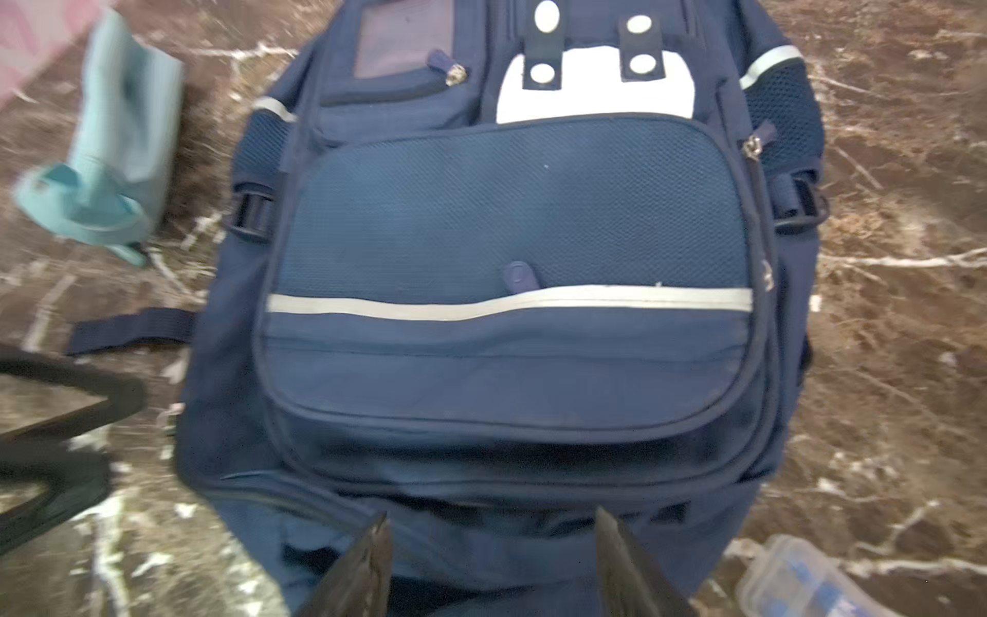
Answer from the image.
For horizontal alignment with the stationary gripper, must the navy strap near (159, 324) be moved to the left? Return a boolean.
False
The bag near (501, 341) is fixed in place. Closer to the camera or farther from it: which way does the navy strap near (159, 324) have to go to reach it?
Closer
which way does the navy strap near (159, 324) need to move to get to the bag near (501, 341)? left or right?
Right
